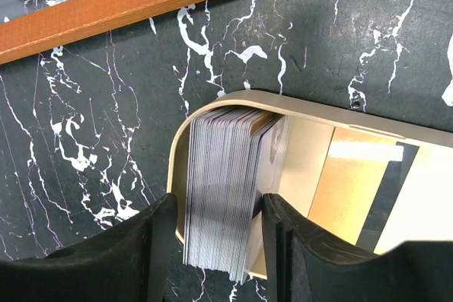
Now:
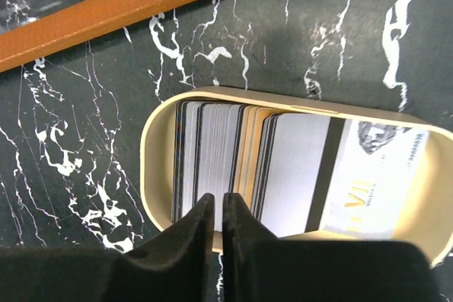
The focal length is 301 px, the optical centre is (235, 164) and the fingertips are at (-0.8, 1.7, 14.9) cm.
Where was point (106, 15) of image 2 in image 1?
[131, 4]
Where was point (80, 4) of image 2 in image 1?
out of view
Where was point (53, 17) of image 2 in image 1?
[72, 2]
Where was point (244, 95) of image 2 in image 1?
[279, 104]
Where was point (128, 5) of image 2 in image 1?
out of view
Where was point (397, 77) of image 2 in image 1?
out of view
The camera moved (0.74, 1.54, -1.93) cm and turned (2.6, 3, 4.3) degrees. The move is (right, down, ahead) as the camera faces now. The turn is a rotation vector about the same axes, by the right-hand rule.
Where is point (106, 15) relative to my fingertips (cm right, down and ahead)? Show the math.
In image 1: (131, 4)
Lens distortion: small
With the camera's turn undone = (131, 4) rotated by (-2.6, -3, -4.3) degrees = (104, 27)
Parallax in y = 27 - 15 = 12 px
Pixels from centre = 27 - 164 = -137 px
Depth = (focal length * move down - pixels from centre * move ahead) / parallax = (301 * 1.54 - (-137) * (-1.93)) / 12 = (463.54 - 264.41) / 12 = 199.13 / 12 = 16.6 cm
Right of the camera = (x - centre x) * depth / focal length = (106 - 235) * 16.6 / 301 = -7.1 cm
Down from the camera = (y - centre y) * depth / focal length = (15 - 164) * 16.6 / 301 = -8.2 cm
Offset = (right, down, depth) - fingertips = (-7.1, -8.2, 16.6) - (-0.8, 1.7, 14.9) = (-6.3, -9.9, 1.7) cm
Is that point where the fingertips would close? no
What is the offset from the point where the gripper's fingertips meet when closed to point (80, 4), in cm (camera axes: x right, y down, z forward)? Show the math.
In image 1: out of view, so can't triangulate
Depth by eye ~ 17.3 cm
Right of the camera = (x - centre x) * depth / focal length = (80 - 235) * 17.3 / 301 = -8.9 cm
Down from the camera = (y - centre y) * depth / focal length = (4 - 164) * 17.3 / 301 = -9.2 cm
Offset = (right, down, depth) - fingertips = (-8.9, -9.2, 17.3) - (-0.8, 1.7, 14.9) = (-8.1, -10.9, 2.4) cm
Is that point where the fingertips would close? no
